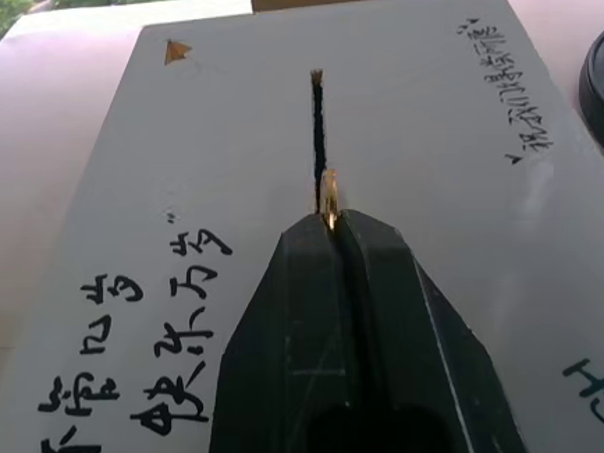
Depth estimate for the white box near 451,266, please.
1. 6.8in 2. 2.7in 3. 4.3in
3. 4.3in
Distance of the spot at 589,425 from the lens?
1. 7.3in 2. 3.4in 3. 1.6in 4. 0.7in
2. 3.4in
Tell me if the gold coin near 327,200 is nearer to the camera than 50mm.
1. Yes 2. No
2. No
